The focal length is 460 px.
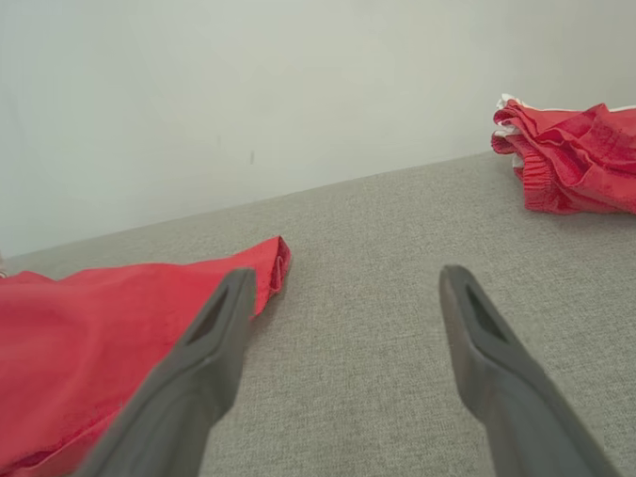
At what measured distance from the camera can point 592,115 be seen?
0.272m

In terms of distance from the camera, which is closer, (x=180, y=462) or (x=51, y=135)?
(x=180, y=462)

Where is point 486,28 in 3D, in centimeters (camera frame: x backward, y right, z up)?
(-53.1, 19.7, 24.5)

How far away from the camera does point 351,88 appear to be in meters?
0.571

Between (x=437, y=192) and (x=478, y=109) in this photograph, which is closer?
(x=437, y=192)

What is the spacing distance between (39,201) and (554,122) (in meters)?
0.645

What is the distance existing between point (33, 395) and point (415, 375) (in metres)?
0.182

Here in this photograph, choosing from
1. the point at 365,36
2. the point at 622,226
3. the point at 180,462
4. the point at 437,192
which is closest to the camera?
the point at 180,462

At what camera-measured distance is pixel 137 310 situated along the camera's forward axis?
0.837ft

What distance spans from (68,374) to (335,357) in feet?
0.423

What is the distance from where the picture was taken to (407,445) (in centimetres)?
18.4

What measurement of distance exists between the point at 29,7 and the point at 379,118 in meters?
0.417

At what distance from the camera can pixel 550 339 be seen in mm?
210

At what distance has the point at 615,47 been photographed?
528 mm

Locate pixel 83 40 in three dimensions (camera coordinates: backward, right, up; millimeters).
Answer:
(-568, -269, 228)

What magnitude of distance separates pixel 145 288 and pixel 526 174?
240 mm

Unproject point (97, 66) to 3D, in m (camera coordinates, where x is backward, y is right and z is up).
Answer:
(-0.580, -0.259, 0.203)

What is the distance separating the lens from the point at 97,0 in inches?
21.61

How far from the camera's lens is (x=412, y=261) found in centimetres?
29.2

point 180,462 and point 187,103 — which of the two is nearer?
point 180,462

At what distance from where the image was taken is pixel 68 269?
0.420 metres

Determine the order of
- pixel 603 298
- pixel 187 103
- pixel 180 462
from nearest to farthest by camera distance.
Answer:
pixel 180 462 → pixel 603 298 → pixel 187 103

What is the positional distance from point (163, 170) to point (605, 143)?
52.6 cm
